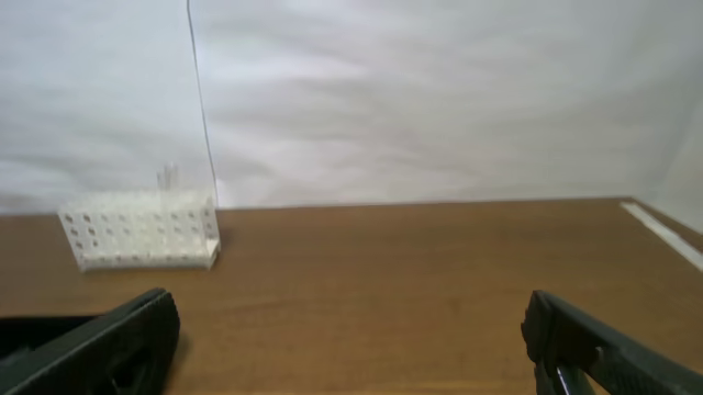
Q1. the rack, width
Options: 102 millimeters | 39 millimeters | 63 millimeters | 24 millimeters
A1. 102 millimeters

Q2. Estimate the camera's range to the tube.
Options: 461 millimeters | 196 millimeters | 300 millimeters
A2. 461 millimeters

